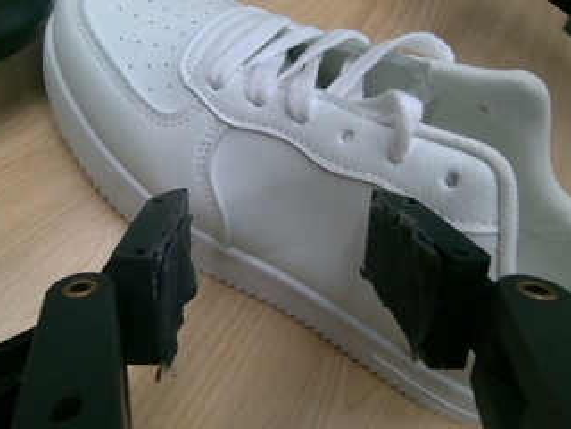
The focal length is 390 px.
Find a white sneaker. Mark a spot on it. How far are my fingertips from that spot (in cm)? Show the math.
Where the fingertips would meet: pixel (275, 221), depth ≈ 11.2 cm
White sneaker: pixel (225, 102), depth ≈ 13.4 cm
Forward = object depth - fingertip depth = 13.4 - 11.2 = 2.2 cm
Right of the fingertips ≈ -1.5 cm
Down from the fingertips ≈ -4.0 cm
Straight-line distance = √(forward² + right² + down²) = √(2.2² + (-1.5)² + (-4.0)²) = 4.8 cm
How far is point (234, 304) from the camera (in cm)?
17.3
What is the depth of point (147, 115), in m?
0.141
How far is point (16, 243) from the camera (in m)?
0.157
